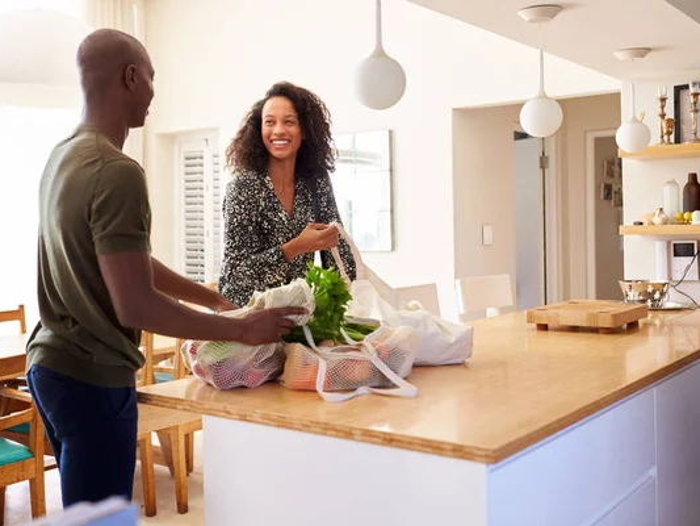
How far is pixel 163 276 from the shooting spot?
5.93 feet

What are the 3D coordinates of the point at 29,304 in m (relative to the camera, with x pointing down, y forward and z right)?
(0.30, 6.04, -2.29)

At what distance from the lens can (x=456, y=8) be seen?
2.61 meters

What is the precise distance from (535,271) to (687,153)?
2.72 metres

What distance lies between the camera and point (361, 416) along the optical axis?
4.86 ft

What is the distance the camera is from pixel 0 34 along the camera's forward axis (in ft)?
10.2

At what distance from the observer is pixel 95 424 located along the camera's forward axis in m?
1.53

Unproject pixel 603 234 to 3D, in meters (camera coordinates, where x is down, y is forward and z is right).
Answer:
(-0.22, 6.77, 2.02)

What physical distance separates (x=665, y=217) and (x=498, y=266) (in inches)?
75.2

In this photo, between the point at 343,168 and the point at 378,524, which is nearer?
the point at 378,524

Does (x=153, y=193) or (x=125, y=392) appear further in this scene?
(x=153, y=193)

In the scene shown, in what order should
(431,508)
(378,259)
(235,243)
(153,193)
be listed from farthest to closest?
(153,193) → (378,259) → (235,243) → (431,508)

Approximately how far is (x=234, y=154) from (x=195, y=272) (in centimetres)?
421

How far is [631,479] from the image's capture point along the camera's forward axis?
1864 millimetres

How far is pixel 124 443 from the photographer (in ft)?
5.17

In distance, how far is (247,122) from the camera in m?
2.61

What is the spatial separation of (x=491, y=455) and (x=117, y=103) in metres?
0.90

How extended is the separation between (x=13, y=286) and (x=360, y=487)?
16.7 feet

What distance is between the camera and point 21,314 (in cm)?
444

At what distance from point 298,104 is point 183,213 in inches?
174

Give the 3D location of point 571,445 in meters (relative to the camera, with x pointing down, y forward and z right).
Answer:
(0.33, 1.53, 0.40)

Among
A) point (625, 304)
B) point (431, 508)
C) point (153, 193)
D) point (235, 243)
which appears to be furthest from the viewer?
point (153, 193)

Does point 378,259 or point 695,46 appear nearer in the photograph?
point 695,46
